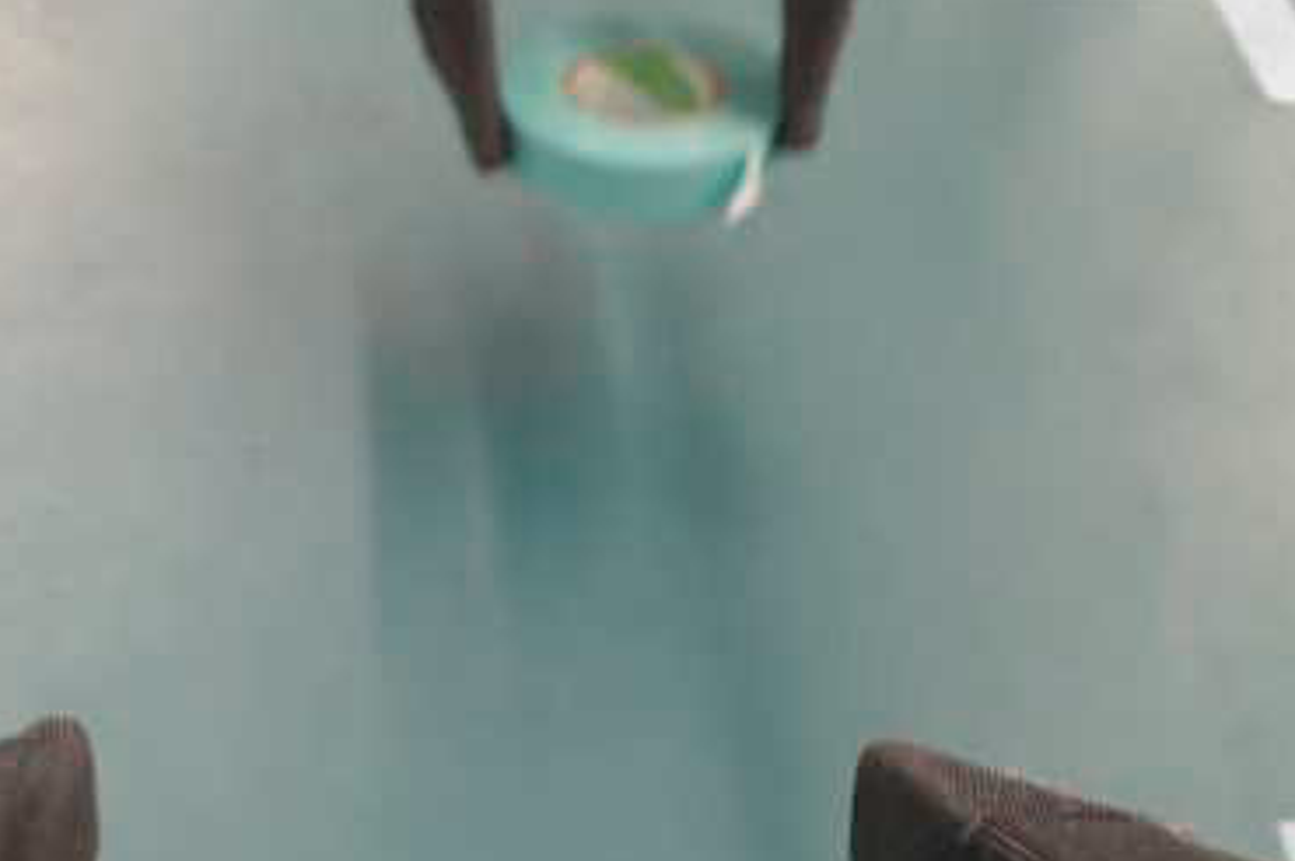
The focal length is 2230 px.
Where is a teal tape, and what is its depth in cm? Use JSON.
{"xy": [642, 124], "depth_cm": 35.8}
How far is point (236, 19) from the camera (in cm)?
51.2
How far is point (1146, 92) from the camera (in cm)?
50.3
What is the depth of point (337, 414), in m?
0.41
